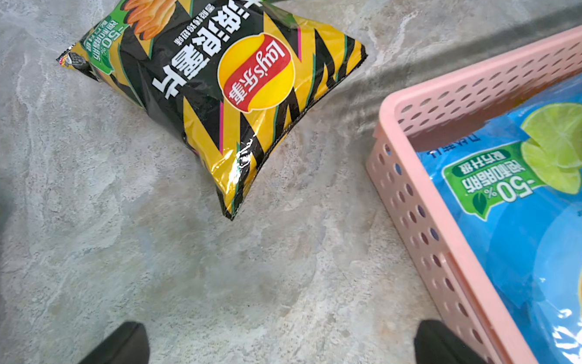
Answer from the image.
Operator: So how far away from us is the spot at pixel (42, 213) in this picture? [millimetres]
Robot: 232 mm
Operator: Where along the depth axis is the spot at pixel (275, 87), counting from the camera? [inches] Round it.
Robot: 8 in
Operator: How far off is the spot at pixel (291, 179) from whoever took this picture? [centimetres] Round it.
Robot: 25 cm
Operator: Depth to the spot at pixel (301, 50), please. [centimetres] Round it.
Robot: 22 cm
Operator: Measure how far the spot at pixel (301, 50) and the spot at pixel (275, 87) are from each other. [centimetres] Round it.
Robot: 4 cm
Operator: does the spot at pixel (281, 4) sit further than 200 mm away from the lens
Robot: Yes
